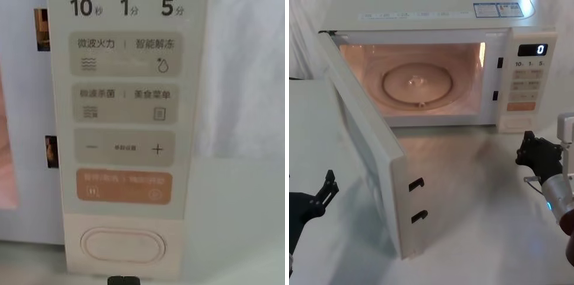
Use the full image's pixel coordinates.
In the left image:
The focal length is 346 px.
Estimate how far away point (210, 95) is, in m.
0.498
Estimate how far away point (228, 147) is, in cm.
53.0
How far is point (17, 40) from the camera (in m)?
0.182
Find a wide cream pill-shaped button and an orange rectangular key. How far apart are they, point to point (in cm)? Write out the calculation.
Wide cream pill-shaped button: at (122, 245), depth ≈ 23.4 cm
Orange rectangular key: at (122, 187), depth ≈ 21.4 cm
Difference across the image ≈ 4.1 cm
Depth difference = 23.4 - 21.4 = 2.0 cm
Total distance = sqrt(difference across the image^2 + depth difference^2) = sqrt(4.1^2 + 2.0^2) = 4.6 cm
